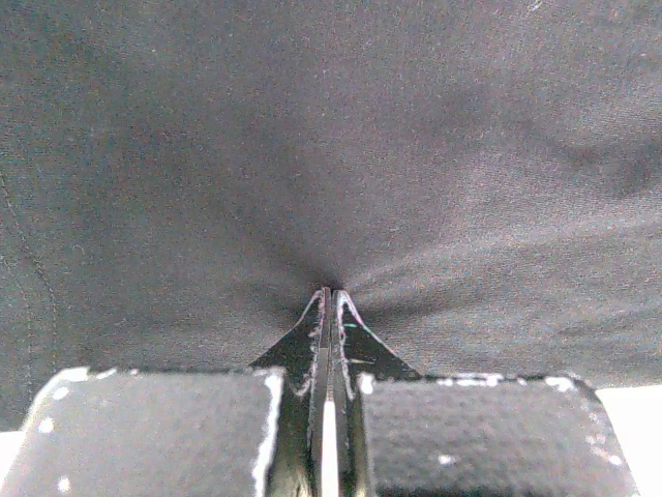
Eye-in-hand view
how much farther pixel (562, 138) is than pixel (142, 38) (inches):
1
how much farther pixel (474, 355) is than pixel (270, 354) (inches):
3
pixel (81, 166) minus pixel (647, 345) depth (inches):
-2
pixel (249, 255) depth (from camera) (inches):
5
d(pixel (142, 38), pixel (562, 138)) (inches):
5
